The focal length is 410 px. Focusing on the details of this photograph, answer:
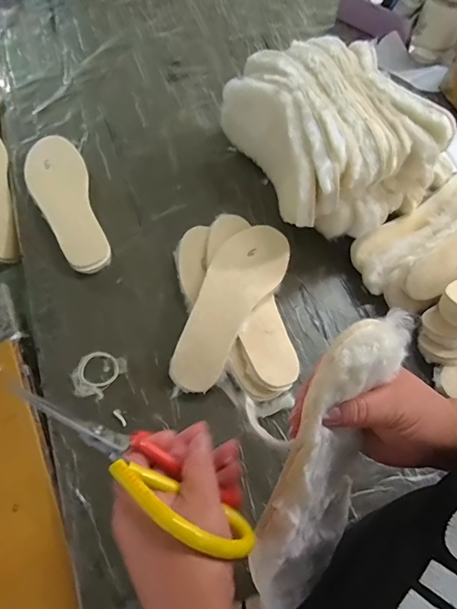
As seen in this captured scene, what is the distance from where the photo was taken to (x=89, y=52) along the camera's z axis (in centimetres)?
81.8

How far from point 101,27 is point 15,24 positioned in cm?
18.0

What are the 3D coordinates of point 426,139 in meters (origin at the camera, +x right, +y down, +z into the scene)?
(0.253, -0.210, 0.519)

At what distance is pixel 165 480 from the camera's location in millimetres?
265

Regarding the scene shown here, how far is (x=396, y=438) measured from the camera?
287mm

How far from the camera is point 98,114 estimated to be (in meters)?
0.750

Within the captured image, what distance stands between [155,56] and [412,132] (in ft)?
1.804

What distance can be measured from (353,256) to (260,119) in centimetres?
23.8

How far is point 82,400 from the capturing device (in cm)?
53.3

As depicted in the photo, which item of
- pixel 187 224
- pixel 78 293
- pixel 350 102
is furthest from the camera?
pixel 187 224

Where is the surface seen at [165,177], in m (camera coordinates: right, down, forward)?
(-0.108, -0.217, 0.696)

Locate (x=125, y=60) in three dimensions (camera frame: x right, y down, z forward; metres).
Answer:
(-0.203, -0.480, 0.801)

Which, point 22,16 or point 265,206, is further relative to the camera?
point 22,16

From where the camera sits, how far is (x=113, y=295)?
60.3 cm

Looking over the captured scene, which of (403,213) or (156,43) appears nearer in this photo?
(403,213)

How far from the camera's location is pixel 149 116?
750 mm

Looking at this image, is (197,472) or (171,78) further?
(171,78)

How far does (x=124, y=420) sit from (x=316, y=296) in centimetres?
32.1

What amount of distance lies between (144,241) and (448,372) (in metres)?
0.470

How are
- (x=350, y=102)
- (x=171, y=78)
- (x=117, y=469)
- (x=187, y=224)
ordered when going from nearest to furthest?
(x=117, y=469)
(x=350, y=102)
(x=187, y=224)
(x=171, y=78)

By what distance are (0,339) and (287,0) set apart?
87.8cm

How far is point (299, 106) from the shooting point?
52.5cm

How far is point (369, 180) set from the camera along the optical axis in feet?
1.668
